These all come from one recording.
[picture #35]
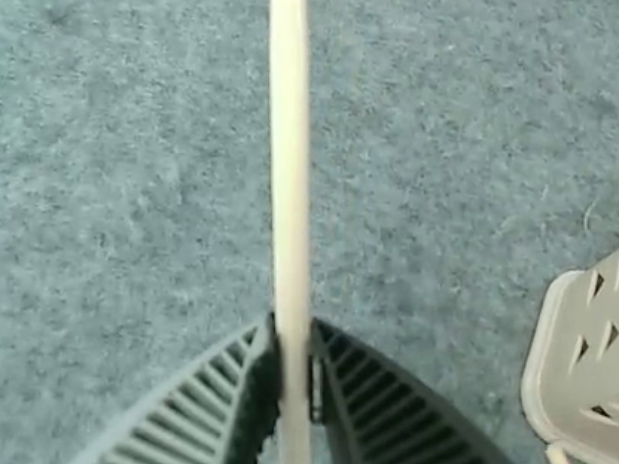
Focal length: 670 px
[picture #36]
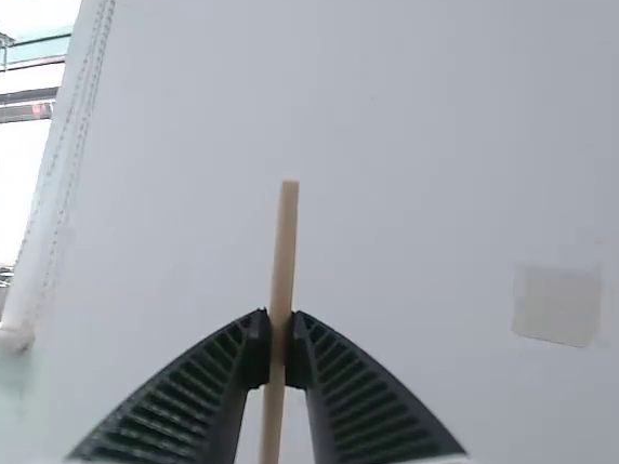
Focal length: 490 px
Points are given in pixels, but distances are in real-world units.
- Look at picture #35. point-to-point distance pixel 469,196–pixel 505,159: 3 cm
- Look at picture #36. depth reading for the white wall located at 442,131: 44 cm
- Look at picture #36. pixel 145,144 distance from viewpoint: 58 cm
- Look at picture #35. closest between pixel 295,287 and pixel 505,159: Pixel 295,287
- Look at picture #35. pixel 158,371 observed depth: 21 cm
